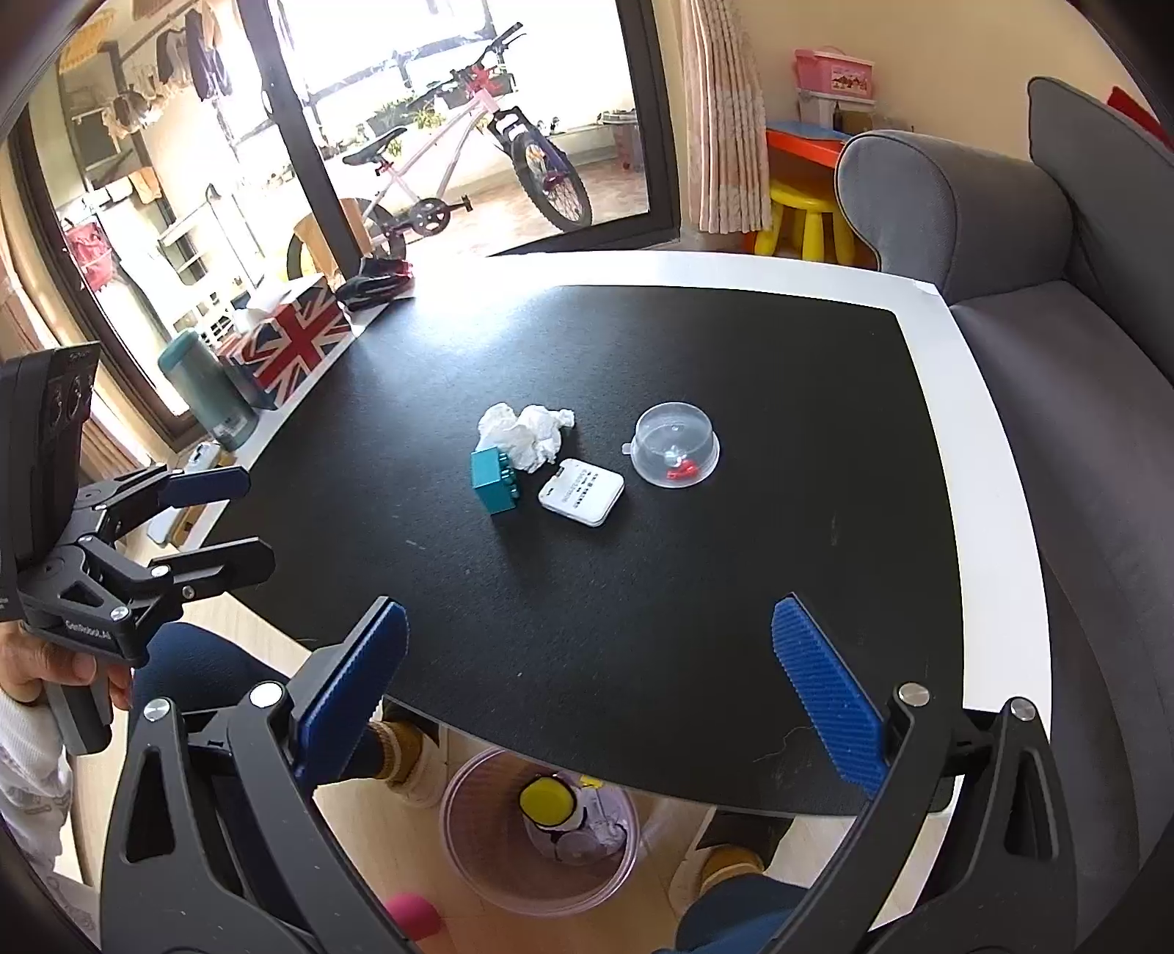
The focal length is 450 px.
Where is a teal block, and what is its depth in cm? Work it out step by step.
Location: (496, 478)
Endpoints: (485, 449), (504, 512)
Apparent span = √((504 - 485)² + (512 - 449)²) = 66 px
Actual span ≈ 4.4 cm
Depth = focal length · actual span / apparent span = 450 · 4.4 / 66 = 30.0 cm
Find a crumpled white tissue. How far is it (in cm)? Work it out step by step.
Location: (525, 434)
Endpoints: (519, 470), (529, 405)
Apparent span = √((529 - 519)² + (470 - 405)²) = 66 px
Actual span ≈ 4.8 cm
Depth = focal length · actual span / apparent span = 450 · 4.8 / 66 = 32.7 cm
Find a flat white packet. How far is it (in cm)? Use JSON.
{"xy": [582, 492], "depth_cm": 29.0}
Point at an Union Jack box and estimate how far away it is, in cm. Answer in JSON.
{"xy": [294, 331], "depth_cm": 46.0}
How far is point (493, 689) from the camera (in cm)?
22.6
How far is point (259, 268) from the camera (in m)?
2.201
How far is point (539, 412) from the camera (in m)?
0.317
